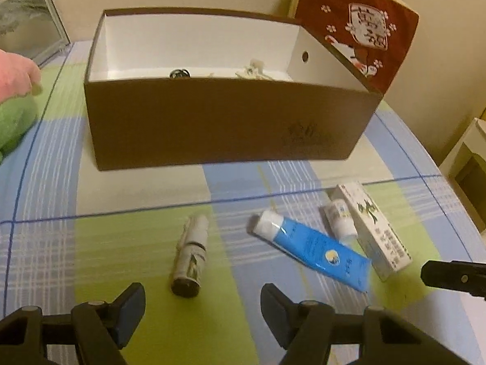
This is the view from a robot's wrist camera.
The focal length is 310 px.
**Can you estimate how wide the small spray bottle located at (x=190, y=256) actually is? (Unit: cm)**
I'd estimate 3 cm.

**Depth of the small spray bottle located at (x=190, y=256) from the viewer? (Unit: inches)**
About 10 in.

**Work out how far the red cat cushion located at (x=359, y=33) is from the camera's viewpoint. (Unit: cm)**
44 cm or so.

